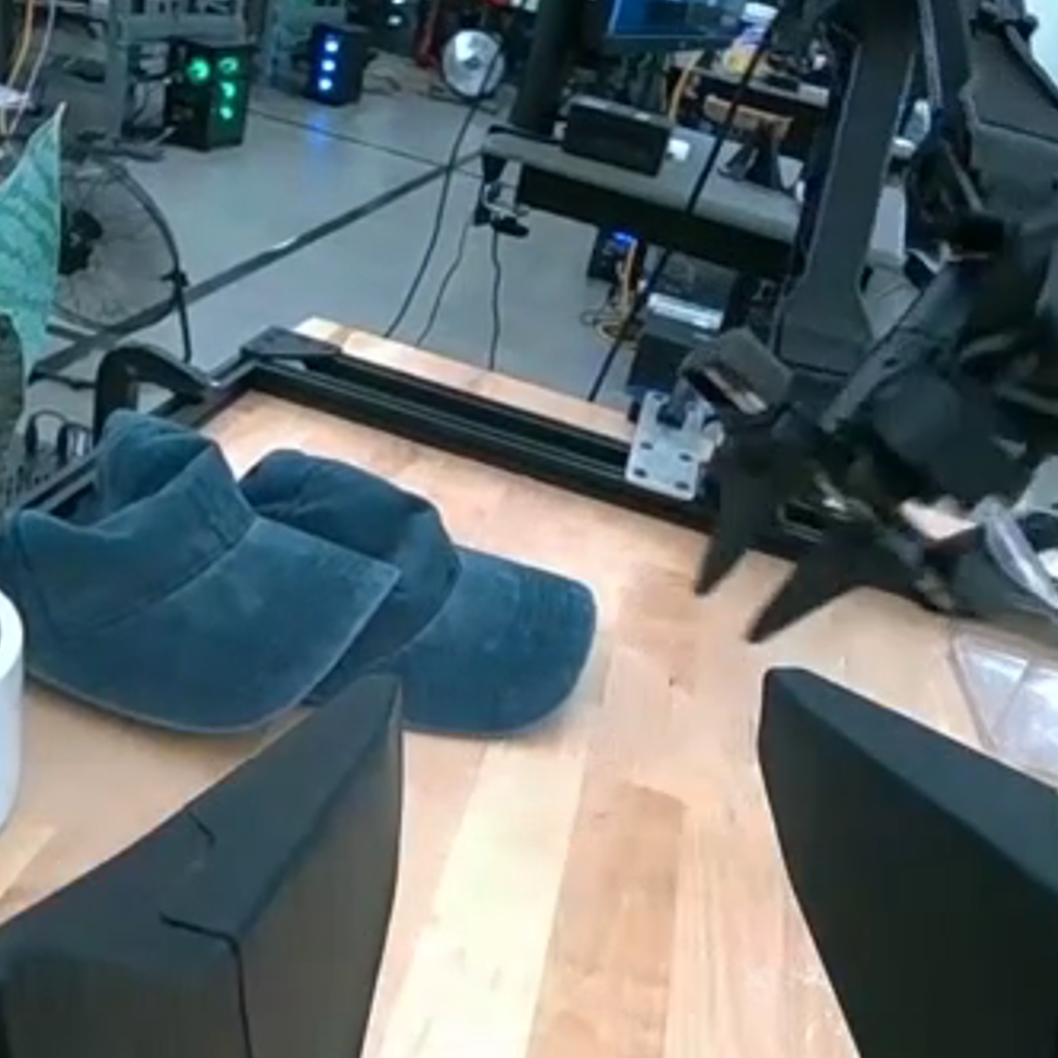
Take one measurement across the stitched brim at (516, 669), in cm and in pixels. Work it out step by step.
Physical size: about 7.3 cm
Opposite edges: (438, 614), (563, 703)
Size in the image = sqrt((563 - 438)^2 + (703 - 614)^2) = 153 px
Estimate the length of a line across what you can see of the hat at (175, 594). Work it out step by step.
Physical size: about 13.1 cm
Opposite edges: (61, 516), (310, 688)
Size in the image = sqrt((310 - 61)^2 + (688 - 516)^2) = 303 px
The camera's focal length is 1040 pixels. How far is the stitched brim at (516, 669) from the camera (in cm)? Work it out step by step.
Distance = focal length * physical size / size in the image = 1040 * 7.3 / 153 = 49.6 cm
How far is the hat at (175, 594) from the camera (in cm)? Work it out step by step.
Distance = focal length * physical size / size in the image = 1040 * 13.1 / 303 = 45.0 cm
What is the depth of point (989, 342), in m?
0.433
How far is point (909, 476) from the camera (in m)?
0.470
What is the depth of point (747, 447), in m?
0.487
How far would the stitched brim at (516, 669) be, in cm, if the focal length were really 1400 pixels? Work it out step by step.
Distance = focal length * physical size / size in the image = 1400 * 7.3 / 153 = 66.8 cm
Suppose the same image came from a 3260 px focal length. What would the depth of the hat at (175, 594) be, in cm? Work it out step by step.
Distance = focal length * physical size / size in the image = 3260 * 13.1 / 303 = 140.9 cm
